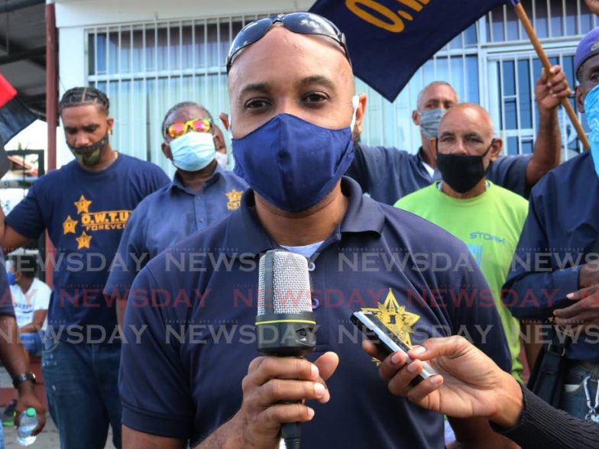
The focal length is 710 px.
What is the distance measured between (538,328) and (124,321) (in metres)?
2.42

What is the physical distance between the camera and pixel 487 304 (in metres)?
1.78

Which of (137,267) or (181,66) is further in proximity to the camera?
(181,66)

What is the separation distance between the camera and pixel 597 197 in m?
2.89

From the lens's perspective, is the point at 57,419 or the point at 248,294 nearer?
the point at 248,294

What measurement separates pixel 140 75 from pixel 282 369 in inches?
270

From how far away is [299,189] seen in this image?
1.72 meters

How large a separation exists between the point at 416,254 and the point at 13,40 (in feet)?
30.9

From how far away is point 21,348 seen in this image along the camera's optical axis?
4.19 m

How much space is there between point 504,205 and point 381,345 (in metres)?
2.45

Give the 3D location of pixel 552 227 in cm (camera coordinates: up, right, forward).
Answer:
(-1, 105, 299)

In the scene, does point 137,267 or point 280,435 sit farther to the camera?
point 137,267

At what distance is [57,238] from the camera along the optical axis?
4353 millimetres

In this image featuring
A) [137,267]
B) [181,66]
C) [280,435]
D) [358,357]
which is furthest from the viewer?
[181,66]

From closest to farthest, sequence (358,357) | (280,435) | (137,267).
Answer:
1. (280,435)
2. (358,357)
3. (137,267)

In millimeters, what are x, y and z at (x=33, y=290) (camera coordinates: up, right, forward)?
(-742, -2983, 7876)

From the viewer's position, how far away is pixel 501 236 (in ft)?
11.7

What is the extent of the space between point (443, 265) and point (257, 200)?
1.65 feet

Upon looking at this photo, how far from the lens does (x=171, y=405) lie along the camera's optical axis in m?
1.67

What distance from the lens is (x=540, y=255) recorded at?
3000 millimetres

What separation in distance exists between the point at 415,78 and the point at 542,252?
14.6 feet

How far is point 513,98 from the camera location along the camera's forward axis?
7076mm

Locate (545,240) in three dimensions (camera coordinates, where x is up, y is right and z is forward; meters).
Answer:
(-0.07, 1.03, 3.03)
